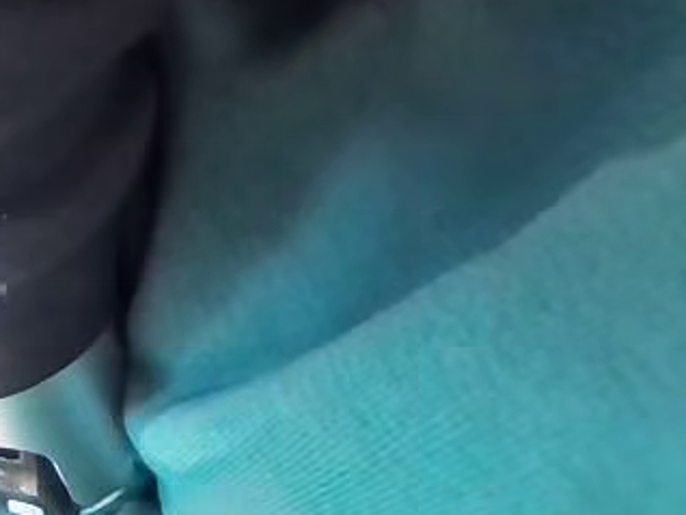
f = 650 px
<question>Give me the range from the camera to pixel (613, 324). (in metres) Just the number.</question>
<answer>0.070</answer>
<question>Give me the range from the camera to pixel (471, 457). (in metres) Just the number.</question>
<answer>0.071</answer>
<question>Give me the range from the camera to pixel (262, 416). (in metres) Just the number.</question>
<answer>0.073</answer>
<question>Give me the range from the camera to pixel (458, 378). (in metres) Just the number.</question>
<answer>0.072</answer>
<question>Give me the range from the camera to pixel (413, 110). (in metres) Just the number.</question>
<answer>0.076</answer>
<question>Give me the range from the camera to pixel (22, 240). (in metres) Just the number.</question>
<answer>0.058</answer>
